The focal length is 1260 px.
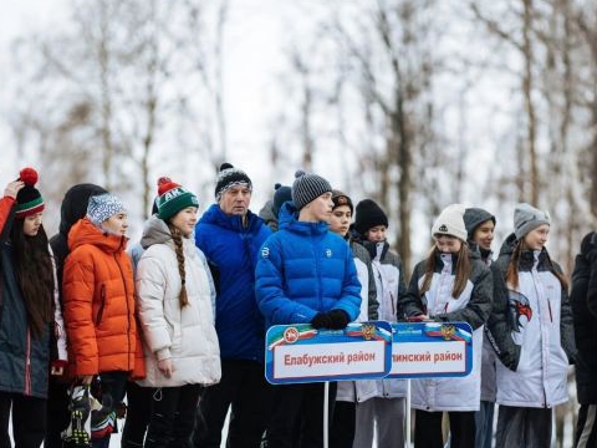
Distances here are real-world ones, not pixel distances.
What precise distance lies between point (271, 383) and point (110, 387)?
1.18 m

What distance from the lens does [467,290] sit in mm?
9776

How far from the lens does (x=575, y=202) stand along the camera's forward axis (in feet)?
73.6

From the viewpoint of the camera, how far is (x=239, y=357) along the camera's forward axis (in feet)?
29.8

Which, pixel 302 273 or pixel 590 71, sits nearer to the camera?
pixel 302 273

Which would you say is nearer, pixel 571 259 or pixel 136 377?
pixel 136 377

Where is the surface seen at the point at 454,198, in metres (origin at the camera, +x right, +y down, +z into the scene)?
(4.75, -0.78, 38.39)

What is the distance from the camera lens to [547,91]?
22.9 metres

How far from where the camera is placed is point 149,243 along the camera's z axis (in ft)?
28.5

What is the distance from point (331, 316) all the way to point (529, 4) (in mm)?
17032

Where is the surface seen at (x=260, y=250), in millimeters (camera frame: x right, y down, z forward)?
(-267, 189, 8884)

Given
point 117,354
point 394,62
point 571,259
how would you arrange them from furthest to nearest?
point 394,62 → point 571,259 → point 117,354

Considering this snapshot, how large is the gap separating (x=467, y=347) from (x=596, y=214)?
17147 mm

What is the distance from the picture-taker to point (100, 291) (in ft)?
26.6

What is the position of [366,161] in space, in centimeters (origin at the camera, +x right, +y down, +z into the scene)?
(195, -181, 3631)

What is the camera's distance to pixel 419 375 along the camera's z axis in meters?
8.98

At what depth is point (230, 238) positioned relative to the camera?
931 centimetres

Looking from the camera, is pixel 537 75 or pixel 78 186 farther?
pixel 537 75

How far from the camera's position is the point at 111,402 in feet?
26.4

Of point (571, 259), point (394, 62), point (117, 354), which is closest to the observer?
point (117, 354)

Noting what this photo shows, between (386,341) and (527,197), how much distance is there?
81.9ft

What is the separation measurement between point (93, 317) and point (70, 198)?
1.19 m

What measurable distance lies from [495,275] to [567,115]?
12.9 meters
